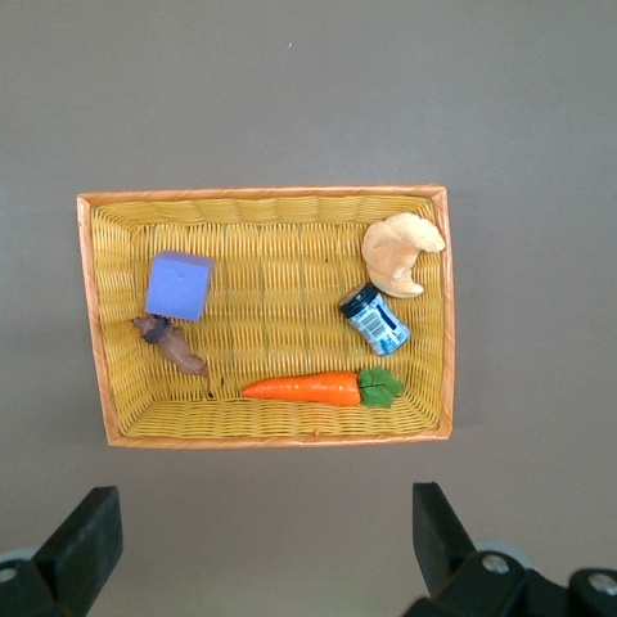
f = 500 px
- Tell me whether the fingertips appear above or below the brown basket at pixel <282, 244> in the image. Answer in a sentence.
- In the image, the fingertips are below the brown basket at pixel <282, 244>.
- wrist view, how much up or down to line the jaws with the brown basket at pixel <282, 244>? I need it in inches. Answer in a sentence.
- It's 3.4 in up.
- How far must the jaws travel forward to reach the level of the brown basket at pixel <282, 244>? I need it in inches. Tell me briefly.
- Close to 17.3 in.
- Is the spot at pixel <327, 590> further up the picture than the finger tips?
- No.
